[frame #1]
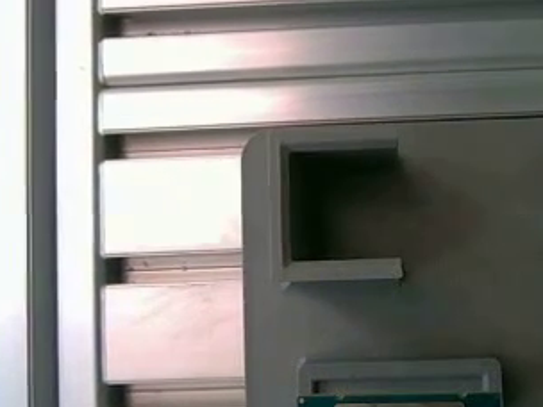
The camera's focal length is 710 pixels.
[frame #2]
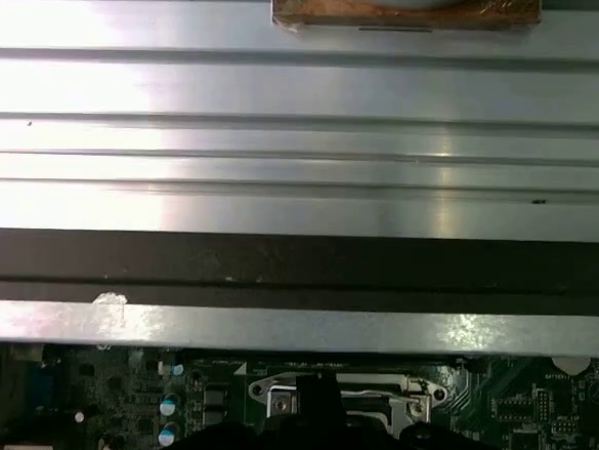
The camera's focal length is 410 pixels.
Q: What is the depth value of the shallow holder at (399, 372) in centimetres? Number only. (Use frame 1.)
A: 19.9
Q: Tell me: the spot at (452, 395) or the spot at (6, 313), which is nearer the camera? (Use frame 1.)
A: spot at (452, 395)
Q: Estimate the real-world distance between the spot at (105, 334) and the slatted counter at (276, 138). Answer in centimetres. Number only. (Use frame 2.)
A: 19.5
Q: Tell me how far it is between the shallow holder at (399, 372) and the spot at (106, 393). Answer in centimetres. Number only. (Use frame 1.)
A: 9.5
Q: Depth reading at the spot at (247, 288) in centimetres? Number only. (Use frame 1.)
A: 21.9
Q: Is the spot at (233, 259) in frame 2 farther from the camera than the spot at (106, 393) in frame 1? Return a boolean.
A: false
